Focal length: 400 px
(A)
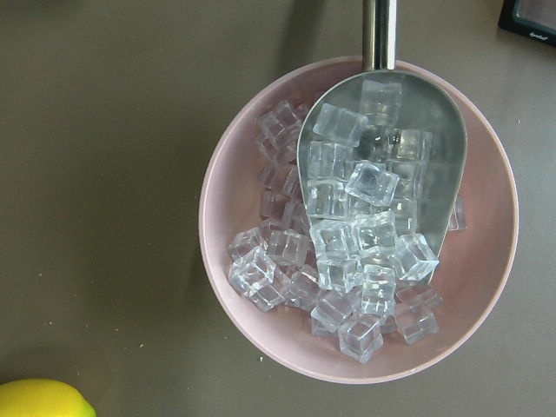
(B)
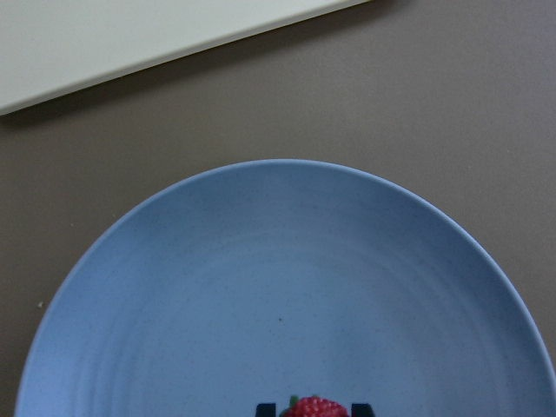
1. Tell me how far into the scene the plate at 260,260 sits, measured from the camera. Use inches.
Around 8.0 in.
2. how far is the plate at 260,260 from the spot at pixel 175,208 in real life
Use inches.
Around 2.0 in.
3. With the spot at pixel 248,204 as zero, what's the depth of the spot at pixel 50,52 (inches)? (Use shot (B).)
Roughly 2.0 in.
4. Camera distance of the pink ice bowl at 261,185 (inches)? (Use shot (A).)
The depth is 12.5 in.
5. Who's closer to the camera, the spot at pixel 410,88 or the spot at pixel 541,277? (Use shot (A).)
Should be the spot at pixel 410,88.
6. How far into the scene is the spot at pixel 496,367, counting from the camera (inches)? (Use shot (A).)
It's about 14.3 in away.
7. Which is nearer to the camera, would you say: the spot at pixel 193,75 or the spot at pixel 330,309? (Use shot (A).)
The spot at pixel 330,309 is closer.
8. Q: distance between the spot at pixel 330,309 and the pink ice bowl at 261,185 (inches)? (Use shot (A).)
Looks like 4.3 in.
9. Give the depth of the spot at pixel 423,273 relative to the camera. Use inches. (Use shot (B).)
Approximately 7.4 in.
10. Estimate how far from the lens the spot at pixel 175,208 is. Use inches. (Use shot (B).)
7.5 in or so.
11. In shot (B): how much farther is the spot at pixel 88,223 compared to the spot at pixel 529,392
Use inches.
2.1 in behind.
